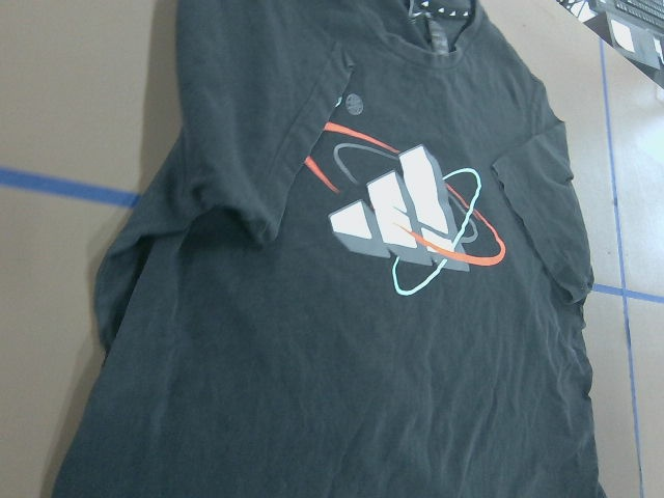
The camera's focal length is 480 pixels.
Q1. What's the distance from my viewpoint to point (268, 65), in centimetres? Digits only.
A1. 36

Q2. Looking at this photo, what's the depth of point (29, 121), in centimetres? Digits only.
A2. 26

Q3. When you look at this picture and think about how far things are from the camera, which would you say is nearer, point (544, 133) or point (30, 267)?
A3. point (30, 267)

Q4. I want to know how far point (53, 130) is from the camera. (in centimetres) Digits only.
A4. 27

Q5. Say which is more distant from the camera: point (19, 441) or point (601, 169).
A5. point (601, 169)

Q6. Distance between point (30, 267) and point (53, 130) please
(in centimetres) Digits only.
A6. 8

